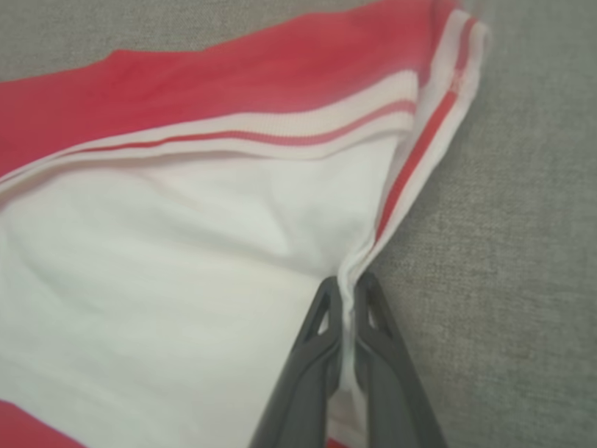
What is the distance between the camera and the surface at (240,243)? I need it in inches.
Close to 4.2 inches.

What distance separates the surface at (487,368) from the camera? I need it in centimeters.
8.0 centimeters, roughly.

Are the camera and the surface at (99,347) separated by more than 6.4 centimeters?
Yes.

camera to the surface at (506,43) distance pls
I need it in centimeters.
The camera is 10.4 centimeters from the surface at (506,43).

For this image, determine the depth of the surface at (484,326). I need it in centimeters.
About 8.3 centimeters.

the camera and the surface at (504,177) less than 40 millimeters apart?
No.

